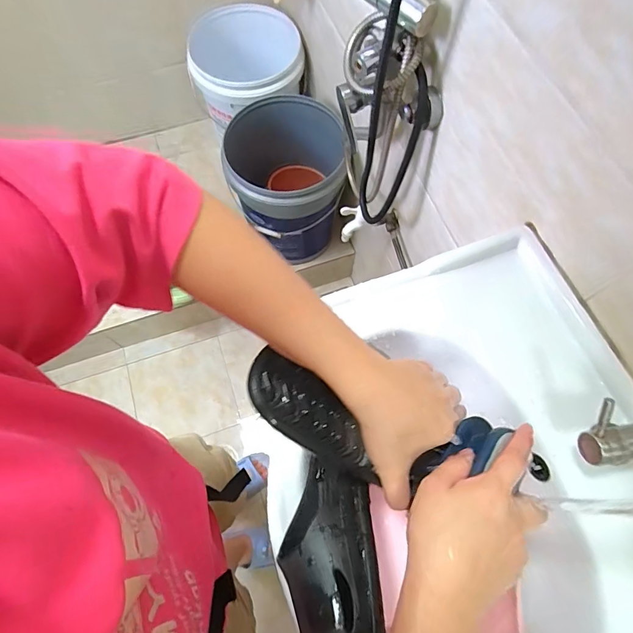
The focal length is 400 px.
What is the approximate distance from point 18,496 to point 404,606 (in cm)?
20.7

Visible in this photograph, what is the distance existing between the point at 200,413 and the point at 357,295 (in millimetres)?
929

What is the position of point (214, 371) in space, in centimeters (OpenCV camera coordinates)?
(-33.1, 17.8, 130.6)

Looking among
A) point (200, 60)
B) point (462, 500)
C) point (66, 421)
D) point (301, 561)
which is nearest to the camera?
point (66, 421)

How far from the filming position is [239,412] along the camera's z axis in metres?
1.25

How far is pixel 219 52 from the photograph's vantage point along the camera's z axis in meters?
1.18

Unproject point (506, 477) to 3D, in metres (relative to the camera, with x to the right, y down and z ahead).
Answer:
(0.132, 0.112, 0.278)

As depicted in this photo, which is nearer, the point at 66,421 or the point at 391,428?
the point at 66,421

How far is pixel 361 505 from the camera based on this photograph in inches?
13.28

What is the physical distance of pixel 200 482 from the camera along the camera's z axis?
1.249 feet

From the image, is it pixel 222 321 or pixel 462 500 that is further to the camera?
pixel 222 321

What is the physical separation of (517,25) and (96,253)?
0.46 m

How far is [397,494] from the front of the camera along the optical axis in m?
0.30

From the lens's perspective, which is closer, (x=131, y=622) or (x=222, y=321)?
(x=131, y=622)

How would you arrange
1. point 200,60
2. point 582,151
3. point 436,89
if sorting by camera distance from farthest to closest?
point 200,60, point 436,89, point 582,151

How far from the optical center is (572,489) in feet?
1.34

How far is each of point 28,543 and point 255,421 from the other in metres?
1.09

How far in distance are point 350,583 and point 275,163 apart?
3.711 ft

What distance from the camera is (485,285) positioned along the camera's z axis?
47.6 centimetres

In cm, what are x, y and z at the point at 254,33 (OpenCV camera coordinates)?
(-17.5, -80.3, 113.5)

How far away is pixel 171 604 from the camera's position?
0.28 meters

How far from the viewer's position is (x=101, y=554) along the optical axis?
18.3 centimetres

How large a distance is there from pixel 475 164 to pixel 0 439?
0.57 metres
